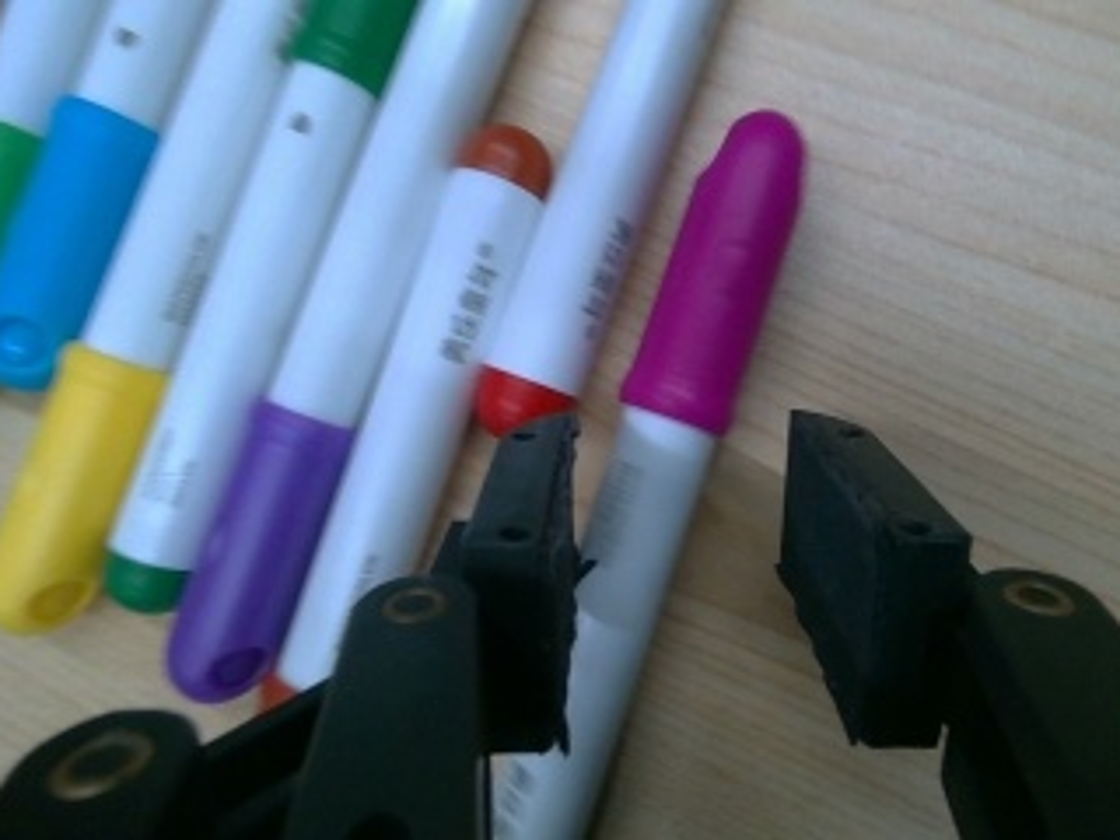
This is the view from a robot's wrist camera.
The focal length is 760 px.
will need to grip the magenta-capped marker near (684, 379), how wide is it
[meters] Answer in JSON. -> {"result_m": 0.015}
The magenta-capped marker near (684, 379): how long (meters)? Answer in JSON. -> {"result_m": 0.044}
